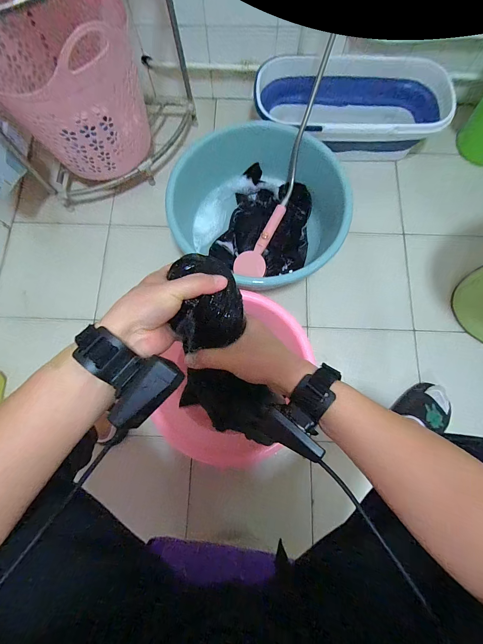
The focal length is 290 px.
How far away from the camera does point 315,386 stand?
0.912 ft

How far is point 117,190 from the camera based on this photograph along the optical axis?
2.919ft

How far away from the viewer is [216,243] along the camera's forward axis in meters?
0.848

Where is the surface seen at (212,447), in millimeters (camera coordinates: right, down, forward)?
(-75, 328, 752)

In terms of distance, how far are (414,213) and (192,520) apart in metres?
1.278

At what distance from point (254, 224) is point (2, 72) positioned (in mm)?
685

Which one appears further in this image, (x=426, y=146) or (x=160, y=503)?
(x=426, y=146)

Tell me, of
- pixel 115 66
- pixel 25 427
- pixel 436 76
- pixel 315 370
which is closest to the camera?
pixel 25 427

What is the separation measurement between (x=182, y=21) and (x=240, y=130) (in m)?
0.348

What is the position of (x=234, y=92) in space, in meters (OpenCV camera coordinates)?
(-0.023, -0.764, 0.960)

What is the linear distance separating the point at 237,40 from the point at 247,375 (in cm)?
102.2

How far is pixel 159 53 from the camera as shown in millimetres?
862

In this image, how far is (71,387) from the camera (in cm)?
24.5

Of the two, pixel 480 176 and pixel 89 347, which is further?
pixel 480 176

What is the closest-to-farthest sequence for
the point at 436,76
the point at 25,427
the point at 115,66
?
the point at 25,427 → the point at 115,66 → the point at 436,76

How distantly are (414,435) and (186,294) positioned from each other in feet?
0.790

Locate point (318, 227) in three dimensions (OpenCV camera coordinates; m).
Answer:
(0.217, -0.266, 0.813)

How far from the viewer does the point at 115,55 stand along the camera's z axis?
56.3 cm

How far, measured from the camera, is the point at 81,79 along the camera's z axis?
1.755 feet

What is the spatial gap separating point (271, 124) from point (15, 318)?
91.8 centimetres

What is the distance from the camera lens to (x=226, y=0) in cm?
76.0

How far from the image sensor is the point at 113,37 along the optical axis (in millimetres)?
540

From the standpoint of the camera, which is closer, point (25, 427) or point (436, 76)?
point (25, 427)
